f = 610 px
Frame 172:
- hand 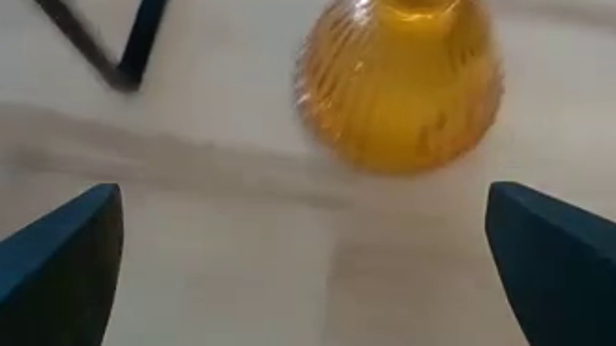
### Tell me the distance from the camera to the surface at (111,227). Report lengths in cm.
9.7 cm.

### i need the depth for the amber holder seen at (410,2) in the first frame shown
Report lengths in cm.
14.2 cm.

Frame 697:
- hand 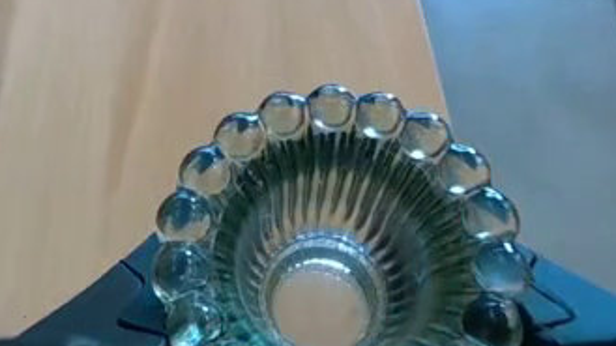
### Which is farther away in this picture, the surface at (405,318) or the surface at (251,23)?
The surface at (251,23).

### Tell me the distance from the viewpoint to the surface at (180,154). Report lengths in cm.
41.1 cm.

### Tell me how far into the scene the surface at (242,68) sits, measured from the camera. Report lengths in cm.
44.9 cm.

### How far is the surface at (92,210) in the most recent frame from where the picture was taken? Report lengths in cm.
38.3 cm.

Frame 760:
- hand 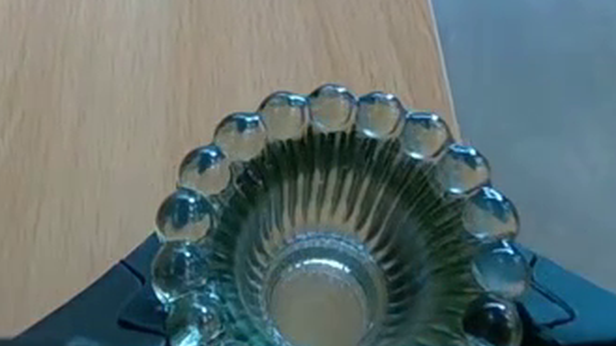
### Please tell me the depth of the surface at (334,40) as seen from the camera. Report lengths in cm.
17.9 cm.

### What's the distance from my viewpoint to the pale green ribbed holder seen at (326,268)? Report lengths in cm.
8.2 cm.

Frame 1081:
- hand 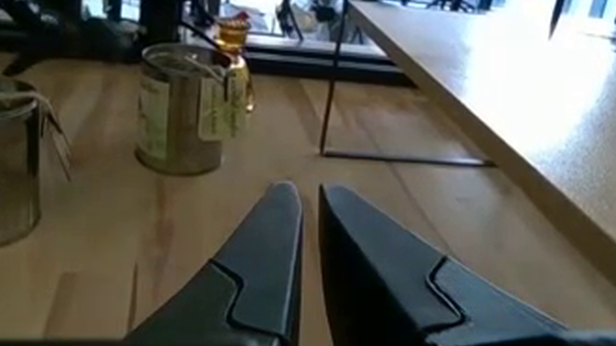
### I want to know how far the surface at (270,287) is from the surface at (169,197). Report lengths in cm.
41.1 cm.

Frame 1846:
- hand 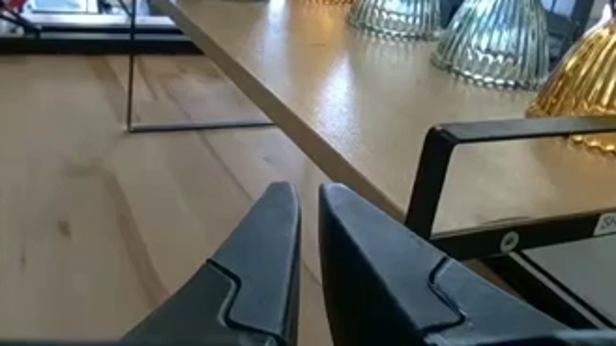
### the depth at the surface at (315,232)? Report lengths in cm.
45.6 cm.

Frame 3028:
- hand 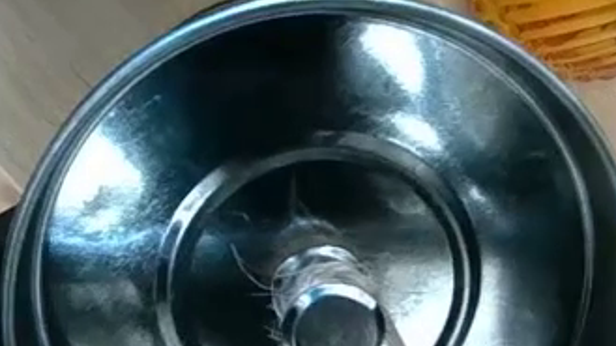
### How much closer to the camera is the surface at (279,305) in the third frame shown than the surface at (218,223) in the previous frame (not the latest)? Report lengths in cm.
36.5 cm.

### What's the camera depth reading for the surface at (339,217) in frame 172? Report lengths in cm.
20.1 cm.

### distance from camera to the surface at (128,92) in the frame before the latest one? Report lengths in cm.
59.8 cm.

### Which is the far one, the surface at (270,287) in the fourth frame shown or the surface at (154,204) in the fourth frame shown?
The surface at (154,204) in the fourth frame shown.

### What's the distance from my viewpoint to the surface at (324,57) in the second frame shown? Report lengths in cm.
46.8 cm.

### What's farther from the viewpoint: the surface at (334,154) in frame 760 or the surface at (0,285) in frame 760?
The surface at (0,285) in frame 760.

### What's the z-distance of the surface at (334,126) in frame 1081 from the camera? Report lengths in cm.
65.0 cm.

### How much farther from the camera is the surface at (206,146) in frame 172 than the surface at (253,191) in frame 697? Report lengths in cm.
13.3 cm.

